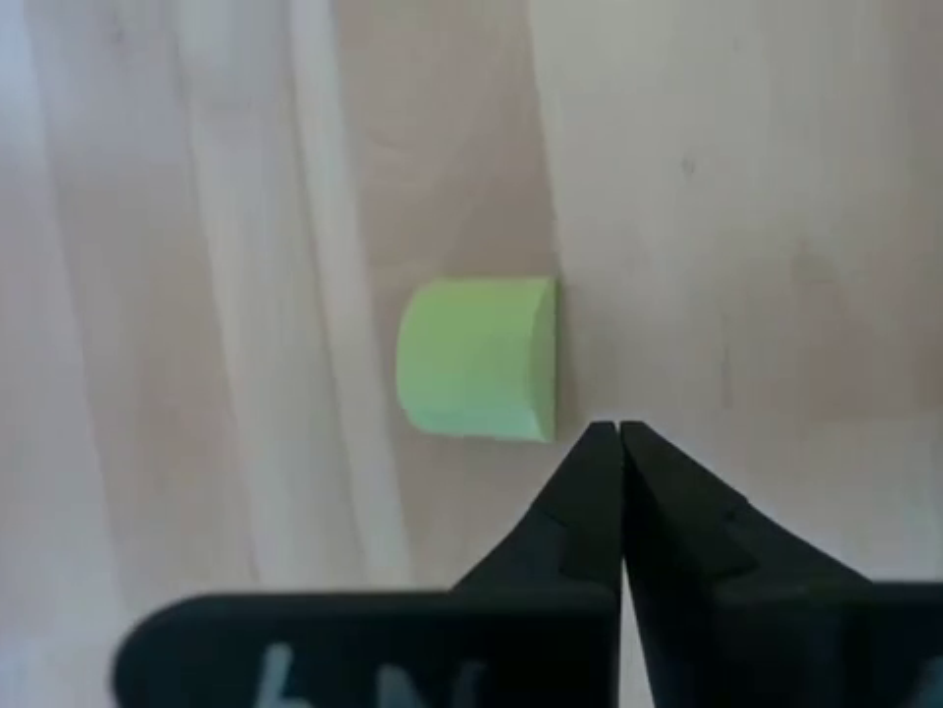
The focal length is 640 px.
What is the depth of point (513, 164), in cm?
13.8
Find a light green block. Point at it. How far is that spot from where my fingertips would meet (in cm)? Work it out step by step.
Where the fingertips would meet: at (617, 461), depth ≈ 10.9 cm
Light green block: at (476, 343), depth ≈ 12.6 cm
Forward = object depth − fingertip depth = 12.6 − 10.9 = 1.7 cm
Right of the fingertips ≈ -2.6 cm
Down from the fingertips ≈ -2.1 cm
Straight-line distance = √(forward² + right² + down²) = √(1.7² + (-2.6)² + (-2.1)²) = 3.7 cm
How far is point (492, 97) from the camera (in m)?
0.14
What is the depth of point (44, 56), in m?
0.17
